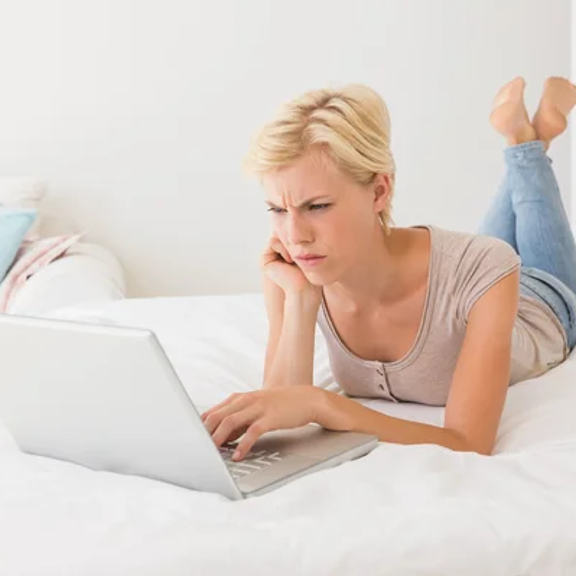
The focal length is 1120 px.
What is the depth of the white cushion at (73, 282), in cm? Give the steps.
Endpoints: (7, 303), (126, 280)
Real span ~ 34.8 cm
Apparent span = sqrt((126 - 7)**2 + (303 - 280)**2) = 121 px
Distance from the camera = focal length * real span / apparent span = 1120 * 34.8 / 121 = 322.1 cm
